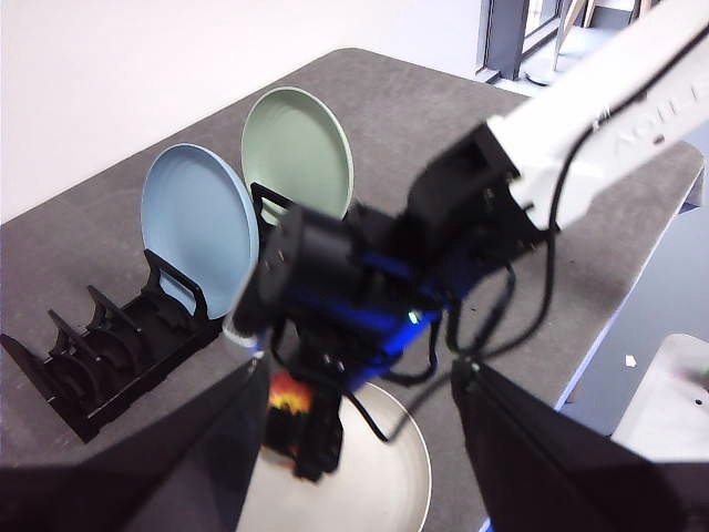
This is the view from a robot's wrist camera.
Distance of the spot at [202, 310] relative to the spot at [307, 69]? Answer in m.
0.716 metres

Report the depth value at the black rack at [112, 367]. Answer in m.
0.550 metres

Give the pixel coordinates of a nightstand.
There isn't a nightstand in this view.

